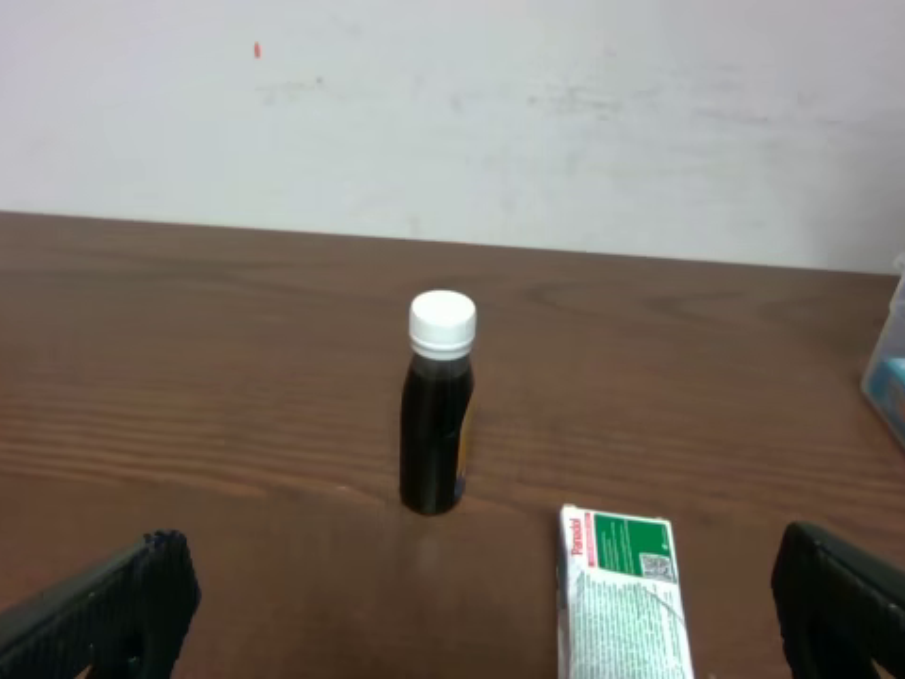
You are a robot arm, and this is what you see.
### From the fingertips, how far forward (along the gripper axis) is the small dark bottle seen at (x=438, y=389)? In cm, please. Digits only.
17.1

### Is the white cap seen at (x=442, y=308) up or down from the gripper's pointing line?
down

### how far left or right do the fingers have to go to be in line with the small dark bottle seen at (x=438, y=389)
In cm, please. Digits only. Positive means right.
-1.4

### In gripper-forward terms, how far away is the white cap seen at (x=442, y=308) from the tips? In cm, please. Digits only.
17.9

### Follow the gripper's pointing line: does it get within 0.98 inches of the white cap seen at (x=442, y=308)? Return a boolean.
False

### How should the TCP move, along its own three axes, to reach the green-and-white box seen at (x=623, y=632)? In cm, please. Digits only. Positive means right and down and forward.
(5.9, 13.0, 8.9)

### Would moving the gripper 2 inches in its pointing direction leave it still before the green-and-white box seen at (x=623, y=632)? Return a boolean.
True

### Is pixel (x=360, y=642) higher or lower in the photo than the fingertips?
Lower

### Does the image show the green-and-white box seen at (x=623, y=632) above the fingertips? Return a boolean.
False

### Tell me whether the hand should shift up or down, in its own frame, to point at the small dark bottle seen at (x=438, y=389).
down

